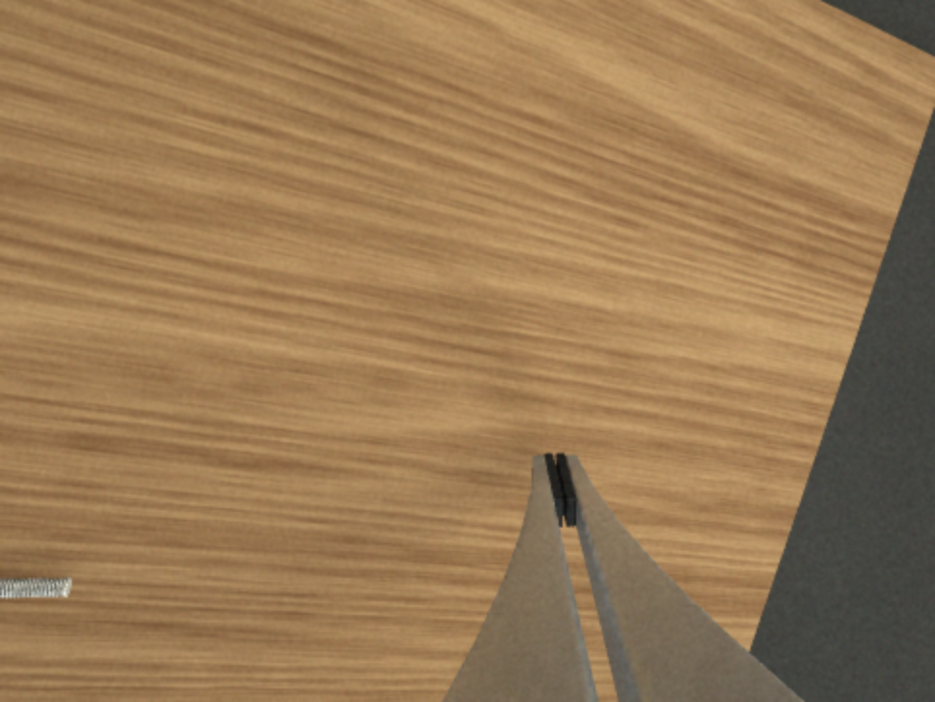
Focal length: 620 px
Question: Give me the depth of the bolt. (in inches)
Answer: 3.9 in

Question: Determine whether point 796,656 is within 6 in of the end-effector fingertips.
Answer: yes

Question: In the direction the gripper is pointing, how far off is point 584,150 in inches?
Answer: 0.6 in

Question: Please report the up or down distance, in the wrist camera image, between the gripper's pointing line and the bolt. (in inches)
Answer: 0.3 in down

Question: Would you say the bolt is left or right of the gripper?
Answer: left

